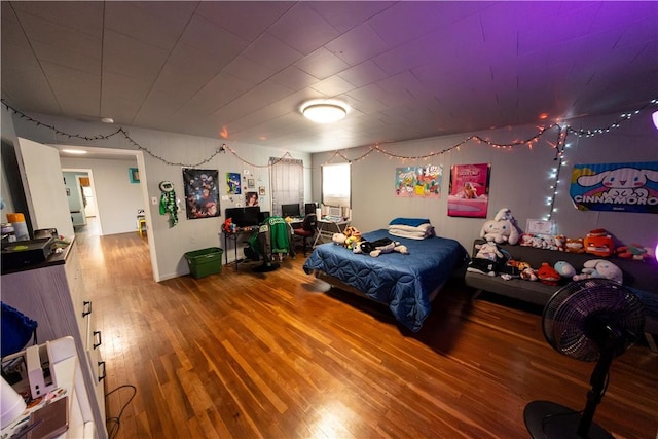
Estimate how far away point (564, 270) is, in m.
2.574
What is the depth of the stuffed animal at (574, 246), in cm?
269.7
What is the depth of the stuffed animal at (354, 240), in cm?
316.0
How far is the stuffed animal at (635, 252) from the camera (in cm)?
242.0
